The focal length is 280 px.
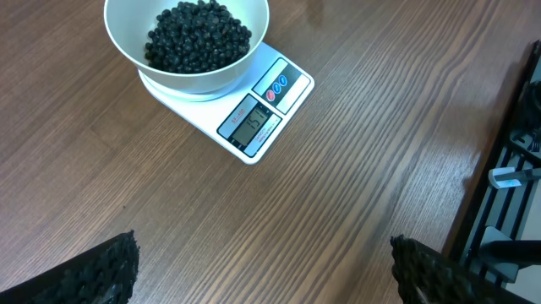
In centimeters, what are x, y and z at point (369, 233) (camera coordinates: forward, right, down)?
(33.4, 12.0, 9.8)

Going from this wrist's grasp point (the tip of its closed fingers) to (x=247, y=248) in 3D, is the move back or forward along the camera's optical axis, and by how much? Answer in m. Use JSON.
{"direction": "forward", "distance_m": 0.217}

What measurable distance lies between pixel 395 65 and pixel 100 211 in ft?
1.46

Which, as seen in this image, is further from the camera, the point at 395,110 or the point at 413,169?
the point at 395,110

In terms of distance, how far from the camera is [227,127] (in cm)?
33.2

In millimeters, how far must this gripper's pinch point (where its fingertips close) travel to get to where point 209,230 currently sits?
236

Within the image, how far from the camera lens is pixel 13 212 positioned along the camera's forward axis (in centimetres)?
29.5

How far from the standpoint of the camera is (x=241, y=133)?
33.4 cm

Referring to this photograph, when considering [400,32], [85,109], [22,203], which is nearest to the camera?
[22,203]

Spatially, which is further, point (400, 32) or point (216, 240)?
point (400, 32)

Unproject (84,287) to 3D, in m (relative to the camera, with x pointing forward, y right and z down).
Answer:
(0.070, -0.048, 0.035)

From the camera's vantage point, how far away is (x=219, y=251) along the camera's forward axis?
30.8 cm

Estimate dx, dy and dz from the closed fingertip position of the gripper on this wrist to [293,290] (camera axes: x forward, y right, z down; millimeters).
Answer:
(209, 25, 120)

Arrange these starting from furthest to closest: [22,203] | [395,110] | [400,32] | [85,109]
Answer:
[400,32], [395,110], [85,109], [22,203]

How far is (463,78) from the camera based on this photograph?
0.43 metres

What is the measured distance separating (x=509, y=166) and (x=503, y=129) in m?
0.06

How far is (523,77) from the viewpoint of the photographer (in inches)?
17.39

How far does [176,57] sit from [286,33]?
180mm

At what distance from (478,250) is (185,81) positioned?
15.05 inches

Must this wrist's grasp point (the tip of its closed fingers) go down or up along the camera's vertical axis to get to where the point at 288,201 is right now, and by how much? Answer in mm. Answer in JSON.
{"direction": "down", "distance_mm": 25}

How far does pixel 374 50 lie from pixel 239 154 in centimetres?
27.1

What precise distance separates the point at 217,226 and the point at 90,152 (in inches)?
6.96

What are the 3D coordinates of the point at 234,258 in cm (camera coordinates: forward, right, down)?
(30.7, -4.2, 11.8)

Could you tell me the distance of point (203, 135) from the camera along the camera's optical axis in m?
0.35

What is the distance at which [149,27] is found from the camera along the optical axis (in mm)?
332

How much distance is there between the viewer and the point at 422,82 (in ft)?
1.36

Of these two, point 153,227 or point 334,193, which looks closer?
point 153,227
